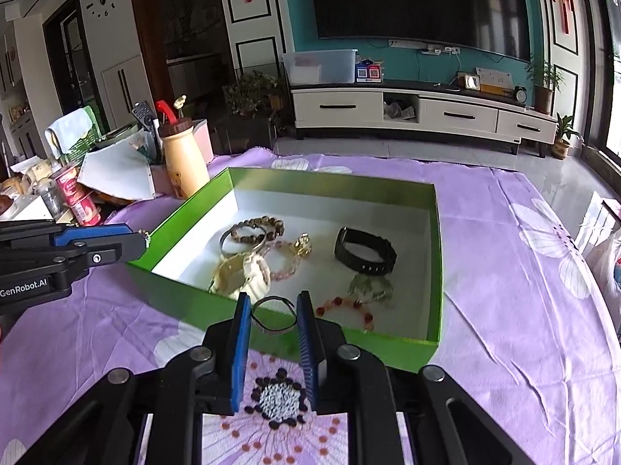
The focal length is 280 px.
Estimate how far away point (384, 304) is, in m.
0.246
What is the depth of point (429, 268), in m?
0.235
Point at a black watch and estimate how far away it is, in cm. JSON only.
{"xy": [374, 269], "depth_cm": 26.5}
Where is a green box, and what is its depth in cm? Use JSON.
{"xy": [331, 195], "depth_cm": 34.1}
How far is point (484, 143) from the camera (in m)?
1.500
